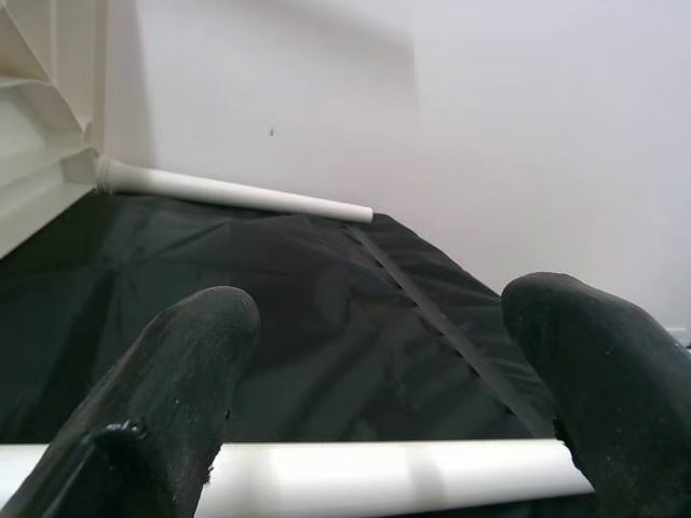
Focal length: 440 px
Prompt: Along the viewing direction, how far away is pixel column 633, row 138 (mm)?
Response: 818 millimeters.

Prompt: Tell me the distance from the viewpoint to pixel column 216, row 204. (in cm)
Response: 61.8 centimeters.

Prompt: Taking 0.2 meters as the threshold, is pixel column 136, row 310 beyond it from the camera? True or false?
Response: True.

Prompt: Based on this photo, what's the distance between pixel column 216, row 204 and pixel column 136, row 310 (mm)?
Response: 341 millimeters.

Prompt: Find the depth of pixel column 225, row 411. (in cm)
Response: 8.2 centimeters.

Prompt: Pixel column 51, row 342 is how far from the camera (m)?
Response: 0.246 meters.

